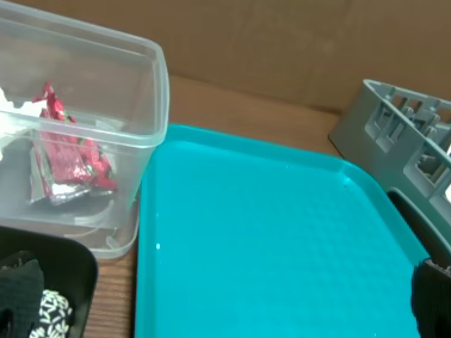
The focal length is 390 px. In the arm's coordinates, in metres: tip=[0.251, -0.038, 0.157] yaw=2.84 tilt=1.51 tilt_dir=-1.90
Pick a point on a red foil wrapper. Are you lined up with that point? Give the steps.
Red foil wrapper: at (73, 172)
Going straight down, the gripper lands: below the picture
Gap right in the picture ≈ -0.075 m
Gap up in the picture ≈ 0.158 m
Picture right, in the arm's axes = (cos(yaw), sin(yaw)) = (cos(2.84), sin(2.84)) = (-0.955, 0.297)
Picture up, in the arm's axes = (-sin(yaw), cos(yaw)) = (-0.297, -0.955)
Move = gap right * picture right + gap up * picture up = -0.075 * (-0.955, 0.297) + 0.158 * (-0.297, -0.955) = (0.025, -0.173) m
Goal = tip + move = (0.251, -0.038) + (0.025, -0.173) = (0.276, -0.211) m
Distance to move = sqrt(0.025^2 + (-0.173)^2) = 0.175 m
Lined up (within 0.02 m)? 0.175 >= 0.02, so no
